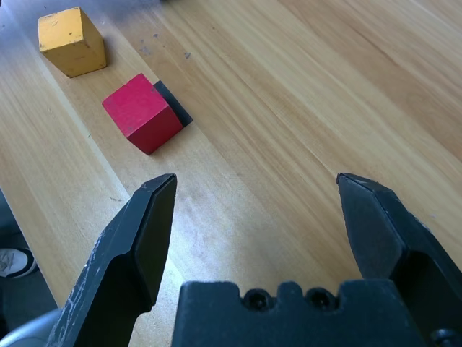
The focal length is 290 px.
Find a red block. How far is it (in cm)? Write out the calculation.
Position in the image: (142, 114)
Edge pixels: (121, 87), (164, 142)
Size in the image = sqrt((164 - 121)**2 + (142 - 87)**2) = 70 px
Real size ~ 5.4 cm
Depth = focal length * real size / size in the image = 290 * 5.4 / 70 = 22.4 cm
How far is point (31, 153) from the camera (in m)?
0.254
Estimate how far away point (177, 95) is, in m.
0.258
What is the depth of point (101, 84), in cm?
26.9
